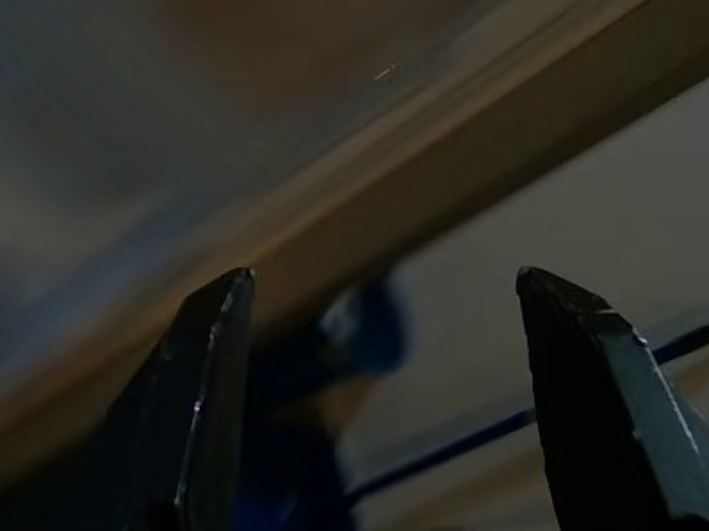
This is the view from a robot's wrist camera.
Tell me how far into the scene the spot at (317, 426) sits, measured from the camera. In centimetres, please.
Around 89.2cm

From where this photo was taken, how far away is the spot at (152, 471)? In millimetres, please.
Around 70mm

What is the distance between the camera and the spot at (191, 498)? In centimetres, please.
Around 7.0cm

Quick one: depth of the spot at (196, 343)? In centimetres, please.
Around 8.5cm

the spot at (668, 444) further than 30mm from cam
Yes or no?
Yes

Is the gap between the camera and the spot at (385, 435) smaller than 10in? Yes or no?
No

